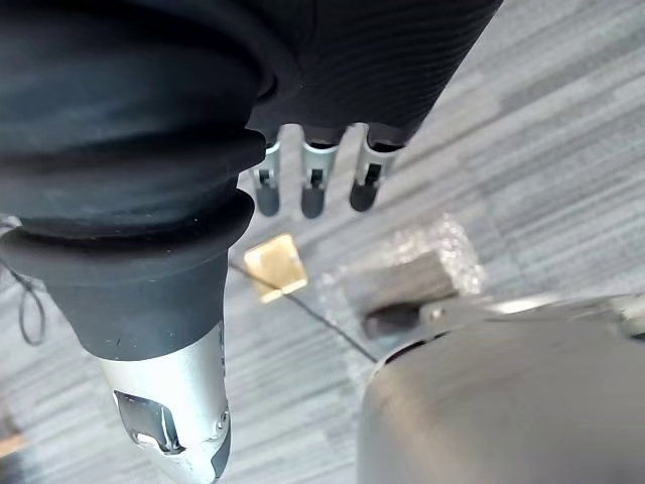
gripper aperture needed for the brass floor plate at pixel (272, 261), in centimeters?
Close to 11.0 cm.

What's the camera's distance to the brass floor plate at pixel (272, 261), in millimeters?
Around 692 mm.

